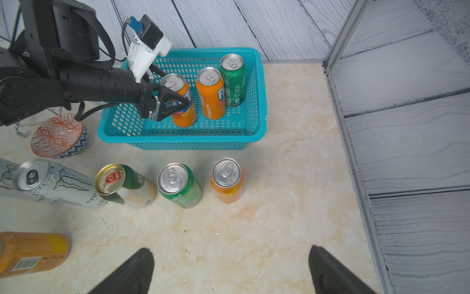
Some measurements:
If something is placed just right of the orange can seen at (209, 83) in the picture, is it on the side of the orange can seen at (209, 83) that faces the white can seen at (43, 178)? no
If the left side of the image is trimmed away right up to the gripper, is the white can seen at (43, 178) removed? yes
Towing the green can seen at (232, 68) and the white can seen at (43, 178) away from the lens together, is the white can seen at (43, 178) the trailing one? yes
